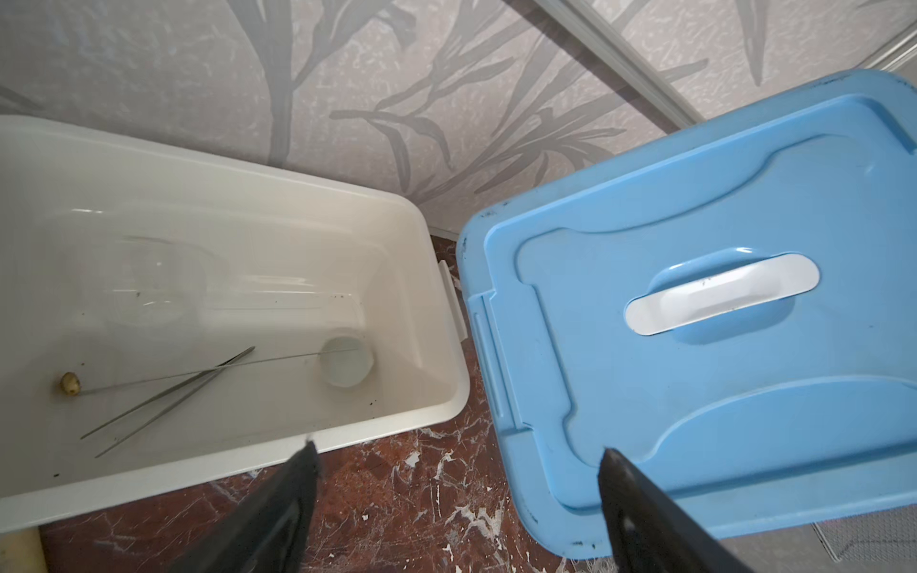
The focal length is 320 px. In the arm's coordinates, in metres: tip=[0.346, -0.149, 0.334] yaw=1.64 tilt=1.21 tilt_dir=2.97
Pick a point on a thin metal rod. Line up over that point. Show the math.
Thin metal rod: pixel (240, 355)
Going straight down, the gripper lands at: (275, 536)
Offset right in the image ≈ -0.085 m
Offset up in the image ≈ 0.152 m
Image right, in the arm's axes = (cos(yaw), sin(yaw)) = (cos(1.64), sin(1.64)) = (-0.069, 0.998)
Image up, in the arm's axes = (-sin(yaw), cos(yaw)) = (-0.998, -0.069)
Move = offset right × image right + offset up × image up = -0.085 × (-0.069, 0.998) + 0.152 × (-0.998, -0.069) = (-0.146, -0.095) m
New position = tip + move = (0.346, -0.149) + (-0.146, -0.095) = (0.200, -0.244) m
Length of the move = √((-0.146)² + (-0.095)²) = 0.174 m
Lined up already (within 0.02 m)? 0.174 ≥ 0.02, so no
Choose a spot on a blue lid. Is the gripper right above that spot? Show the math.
Blue lid: pixel (759, 407)
Going straight down, the gripper lands at: (275, 536)
Offset right in the image ≈ 0.165 m
Offset up in the image ≈ 0.037 m
Image right, in the arm's axes = (cos(yaw), sin(yaw)) = (cos(1.64), sin(1.64)) = (-0.069, 0.998)
Image up, in the arm's axes = (-sin(yaw), cos(yaw)) = (-0.998, -0.069)
Move = offset right × image right + offset up × image up = 0.165 × (-0.069, 0.998) + 0.037 × (-0.998, -0.069) = (-0.048, 0.162) m
New position = tip + move = (0.346, -0.149) + (-0.048, 0.162) = (0.298, 0.013) m
Length of the move = √((-0.048)² + 0.162²) = 0.169 m
Lined up (within 0.02 m)? 0.169 ≥ 0.02, so no
